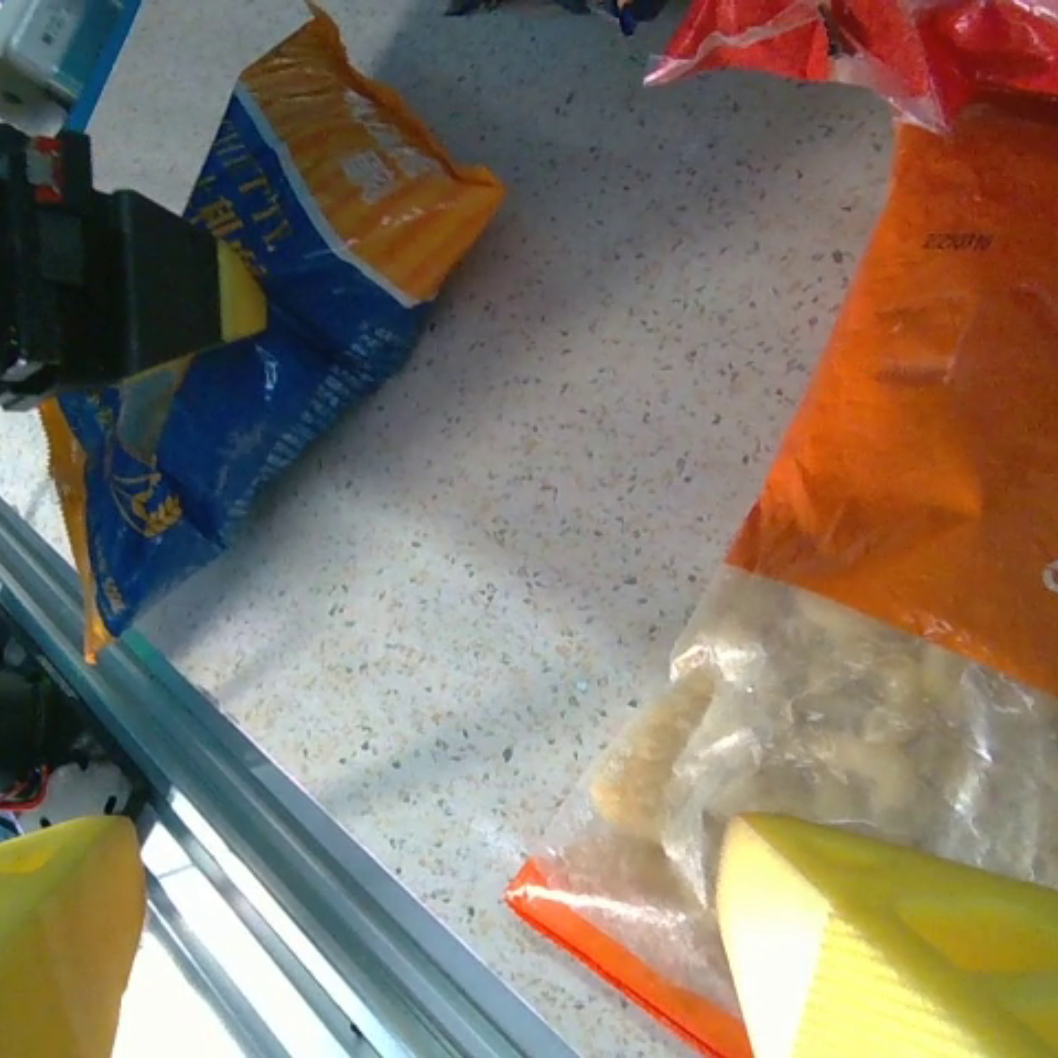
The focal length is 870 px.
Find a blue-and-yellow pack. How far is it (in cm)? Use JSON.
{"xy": [327, 186], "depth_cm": 30.3}
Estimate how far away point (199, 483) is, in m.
0.33
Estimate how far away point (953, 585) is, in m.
0.17
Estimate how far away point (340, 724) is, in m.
0.34
